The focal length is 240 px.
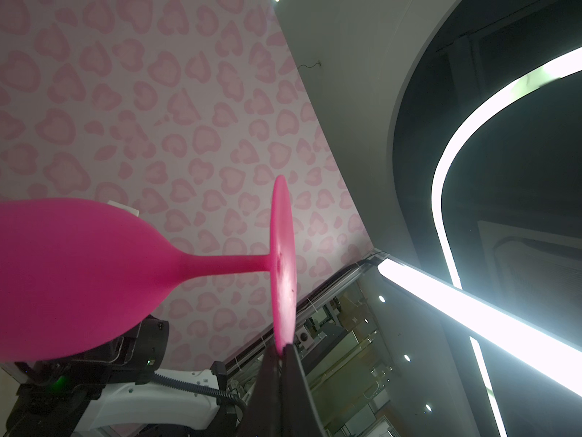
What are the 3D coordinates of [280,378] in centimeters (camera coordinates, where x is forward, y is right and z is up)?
(7.5, -0.3, -4.6)

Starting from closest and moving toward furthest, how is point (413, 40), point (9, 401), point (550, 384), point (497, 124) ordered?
1. point (550, 384)
2. point (9, 401)
3. point (413, 40)
4. point (497, 124)

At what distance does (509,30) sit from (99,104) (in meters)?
2.137

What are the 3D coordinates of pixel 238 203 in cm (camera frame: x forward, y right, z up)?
(68.4, -15.2, 3.9)

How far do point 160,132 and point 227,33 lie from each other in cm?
28.1

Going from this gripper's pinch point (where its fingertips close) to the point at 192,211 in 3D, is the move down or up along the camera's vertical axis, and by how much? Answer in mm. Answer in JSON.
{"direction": "up", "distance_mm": 69}

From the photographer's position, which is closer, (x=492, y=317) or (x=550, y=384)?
(x=550, y=384)

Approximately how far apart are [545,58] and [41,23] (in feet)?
7.387

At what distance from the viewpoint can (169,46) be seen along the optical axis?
1.827 feet

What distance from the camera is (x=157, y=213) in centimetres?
61.3

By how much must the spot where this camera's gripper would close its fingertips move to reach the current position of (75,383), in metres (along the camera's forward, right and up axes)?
(0.168, -0.238, -0.123)

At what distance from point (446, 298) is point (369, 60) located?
1.805 m

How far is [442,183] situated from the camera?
1.907 m

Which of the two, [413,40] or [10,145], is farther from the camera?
[413,40]

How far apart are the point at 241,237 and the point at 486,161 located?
1934mm

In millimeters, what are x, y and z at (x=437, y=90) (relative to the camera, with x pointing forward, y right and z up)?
(1995, 1143, 939)

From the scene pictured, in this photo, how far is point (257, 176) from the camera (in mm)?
692

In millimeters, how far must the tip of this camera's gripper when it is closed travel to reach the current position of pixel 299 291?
717

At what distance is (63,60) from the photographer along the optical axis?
0.490 metres

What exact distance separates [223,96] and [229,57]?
3.46 inches

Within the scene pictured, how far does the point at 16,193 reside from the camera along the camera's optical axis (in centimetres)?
50.1

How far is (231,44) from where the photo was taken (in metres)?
0.605

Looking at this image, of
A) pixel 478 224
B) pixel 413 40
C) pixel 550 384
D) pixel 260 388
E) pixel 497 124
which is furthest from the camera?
pixel 478 224

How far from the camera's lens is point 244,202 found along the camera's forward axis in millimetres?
691

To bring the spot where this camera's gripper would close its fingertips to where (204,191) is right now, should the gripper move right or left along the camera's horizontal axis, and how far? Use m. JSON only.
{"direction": "left", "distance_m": 0.229}

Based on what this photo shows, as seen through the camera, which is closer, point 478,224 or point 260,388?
point 260,388

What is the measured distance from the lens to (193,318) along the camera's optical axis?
27.07 inches
